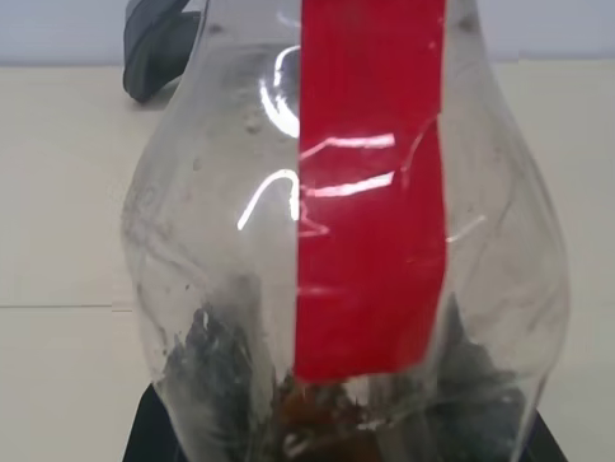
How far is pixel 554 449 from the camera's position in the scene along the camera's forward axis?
0.071 metres

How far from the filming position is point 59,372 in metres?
0.179

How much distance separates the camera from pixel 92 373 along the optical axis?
0.585 feet

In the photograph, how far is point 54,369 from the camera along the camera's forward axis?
0.590 feet

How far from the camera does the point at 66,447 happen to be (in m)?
0.153

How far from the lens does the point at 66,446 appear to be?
154 mm

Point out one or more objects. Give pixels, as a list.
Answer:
- glossy red strip [370, 164]

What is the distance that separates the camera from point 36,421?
6.33 inches

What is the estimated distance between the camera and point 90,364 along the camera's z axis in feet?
0.597
